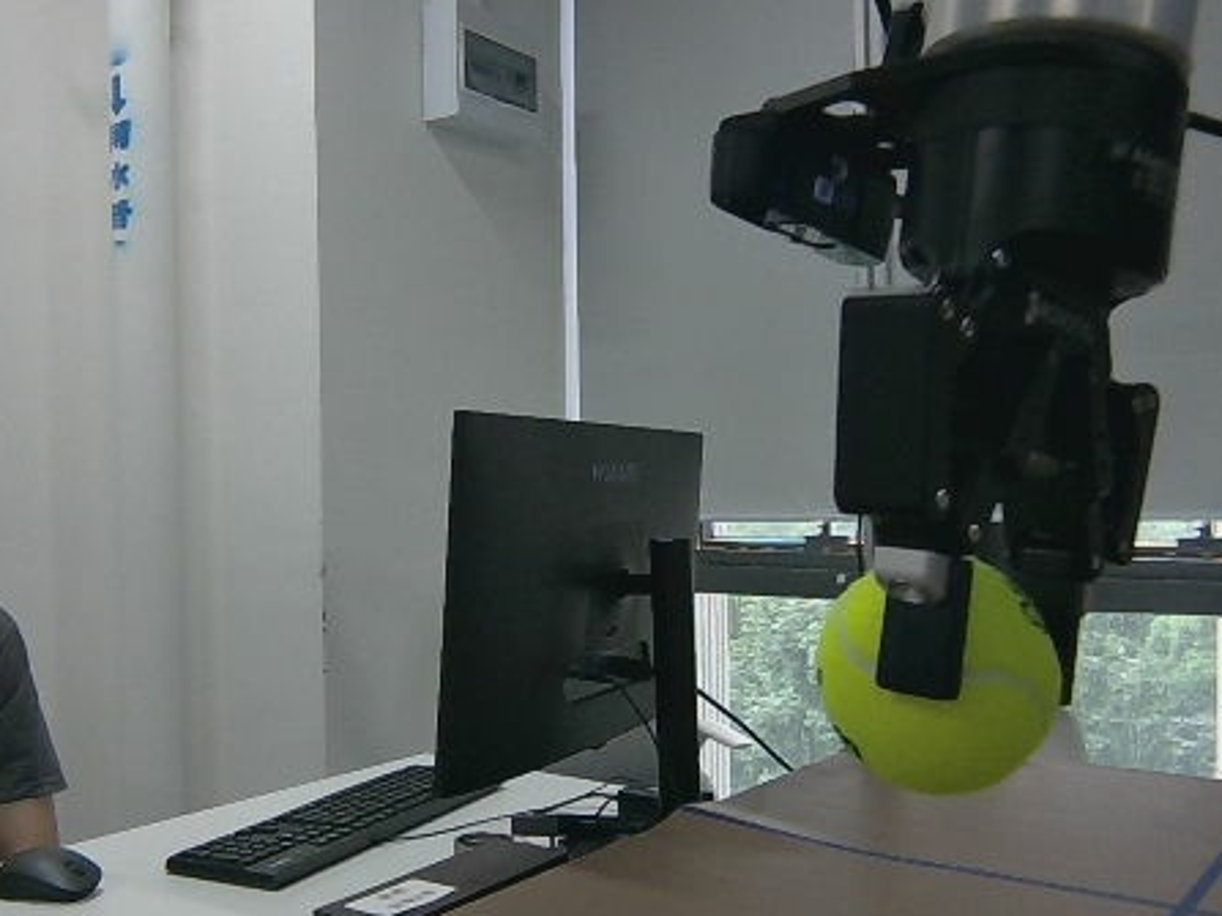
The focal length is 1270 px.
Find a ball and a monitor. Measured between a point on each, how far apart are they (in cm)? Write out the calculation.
Ball: pixel (941, 747), depth ≈ 33.8 cm
Monitor: pixel (575, 515), depth ≈ 119.3 cm
Offset across the image ≈ 11.9 cm
Depth offset = 119.3 − 33.8 = 85.5 cm
Straight-line distance = √(offset across the image² + depth offset²) = √(11.9² + 85.5²) = 86.3 cm
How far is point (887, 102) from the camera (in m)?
0.371
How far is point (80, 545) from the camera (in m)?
2.563
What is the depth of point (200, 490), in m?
2.564
